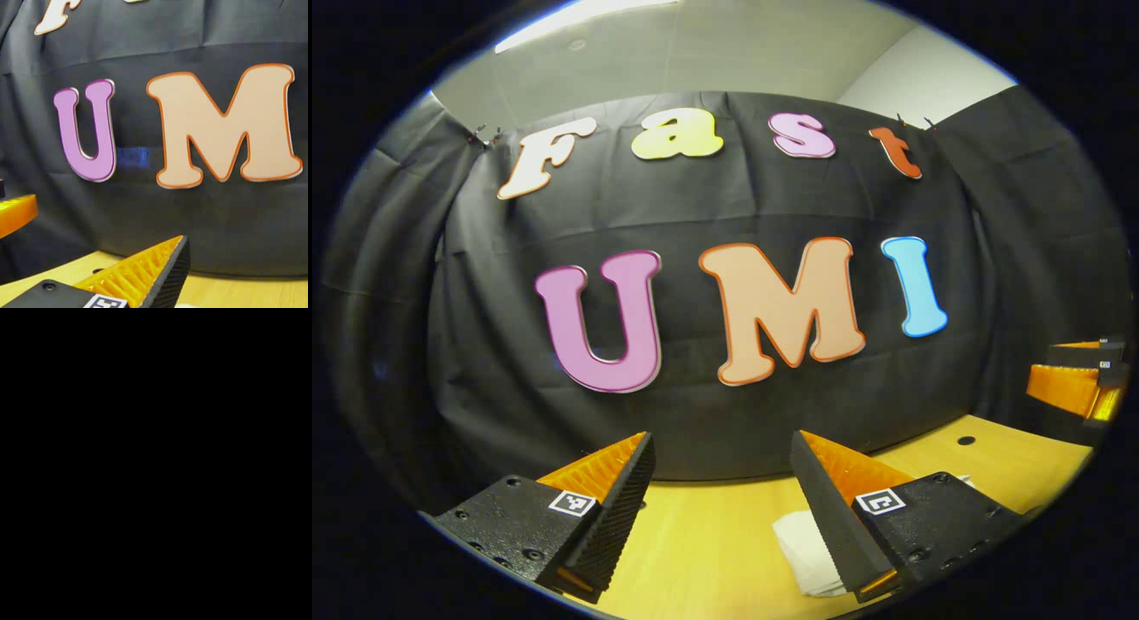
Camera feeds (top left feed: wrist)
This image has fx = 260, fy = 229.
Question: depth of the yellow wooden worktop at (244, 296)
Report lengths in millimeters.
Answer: Roughly 546 millimeters.

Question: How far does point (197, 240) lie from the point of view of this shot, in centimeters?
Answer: Around 68.5 centimeters.

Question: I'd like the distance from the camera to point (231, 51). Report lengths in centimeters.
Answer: Approximately 57.3 centimeters.

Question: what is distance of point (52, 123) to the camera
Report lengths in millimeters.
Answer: Approximately 857 millimeters.

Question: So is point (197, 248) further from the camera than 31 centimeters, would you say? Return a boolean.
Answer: True

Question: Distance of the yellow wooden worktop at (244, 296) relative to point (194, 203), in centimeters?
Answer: Around 32.1 centimeters.

